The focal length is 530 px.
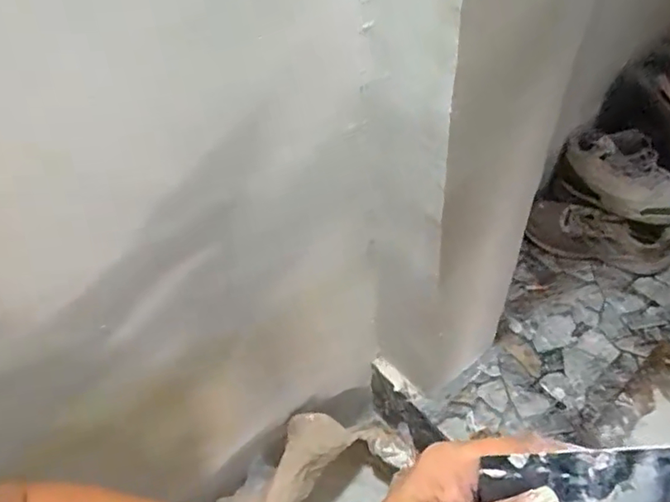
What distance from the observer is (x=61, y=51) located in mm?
302

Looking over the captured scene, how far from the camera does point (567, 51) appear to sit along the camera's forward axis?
544 mm

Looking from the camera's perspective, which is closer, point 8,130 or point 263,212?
point 8,130

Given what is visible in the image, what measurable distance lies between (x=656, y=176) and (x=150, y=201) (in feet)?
3.227

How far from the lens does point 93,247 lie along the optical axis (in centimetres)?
48.0

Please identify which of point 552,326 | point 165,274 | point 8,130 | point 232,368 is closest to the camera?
point 8,130

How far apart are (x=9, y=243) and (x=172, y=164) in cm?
14.6

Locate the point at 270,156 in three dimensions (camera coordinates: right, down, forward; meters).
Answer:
(-0.068, -0.100, 0.560)

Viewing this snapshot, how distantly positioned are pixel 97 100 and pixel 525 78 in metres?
0.409

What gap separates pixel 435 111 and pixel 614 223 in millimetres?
751

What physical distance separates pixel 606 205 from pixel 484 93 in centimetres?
68.0

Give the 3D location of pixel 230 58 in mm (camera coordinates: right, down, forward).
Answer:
(-85, -156, 426)

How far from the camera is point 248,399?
2.794ft

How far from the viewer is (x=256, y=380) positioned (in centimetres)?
82.9

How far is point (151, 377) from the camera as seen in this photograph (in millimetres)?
625

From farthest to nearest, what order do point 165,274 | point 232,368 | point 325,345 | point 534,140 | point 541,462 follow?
point 325,345, point 232,368, point 534,140, point 165,274, point 541,462

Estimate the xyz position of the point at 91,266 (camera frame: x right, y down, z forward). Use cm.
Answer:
(-22.9, 1.5, 49.2)

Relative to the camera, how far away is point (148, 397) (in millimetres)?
641

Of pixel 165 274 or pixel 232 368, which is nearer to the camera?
pixel 165 274

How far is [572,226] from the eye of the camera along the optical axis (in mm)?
1115

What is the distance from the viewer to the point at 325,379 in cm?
94.9

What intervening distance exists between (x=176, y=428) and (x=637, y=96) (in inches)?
40.66
